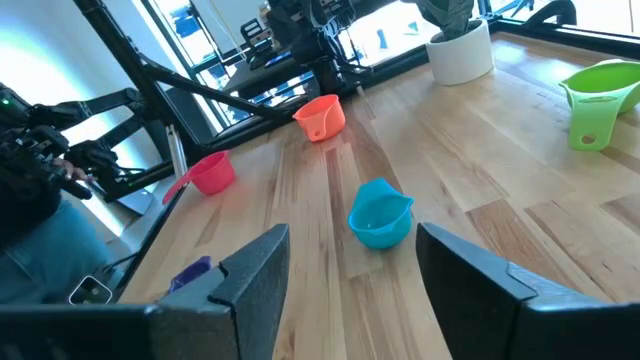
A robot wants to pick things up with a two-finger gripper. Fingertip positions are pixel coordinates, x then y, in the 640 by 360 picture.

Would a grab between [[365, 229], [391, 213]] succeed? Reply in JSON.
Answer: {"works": false, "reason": "too_narrow"}

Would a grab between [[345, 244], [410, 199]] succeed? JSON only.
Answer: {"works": true}

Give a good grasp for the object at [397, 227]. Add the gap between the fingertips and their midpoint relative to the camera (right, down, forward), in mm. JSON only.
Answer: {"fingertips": [[346, 250], [415, 203]], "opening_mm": 86, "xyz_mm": [56, 46, 328]}

